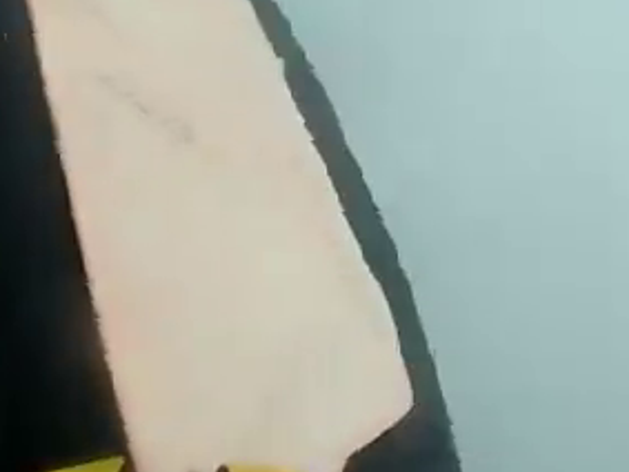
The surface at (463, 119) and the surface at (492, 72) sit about 93 mm from each other.
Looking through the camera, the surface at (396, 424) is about 367 mm away.
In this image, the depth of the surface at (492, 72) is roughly 665 mm.
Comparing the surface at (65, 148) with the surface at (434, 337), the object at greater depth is the surface at (434, 337).
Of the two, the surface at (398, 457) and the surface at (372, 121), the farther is the surface at (372, 121).
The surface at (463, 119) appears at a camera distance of 676 mm.
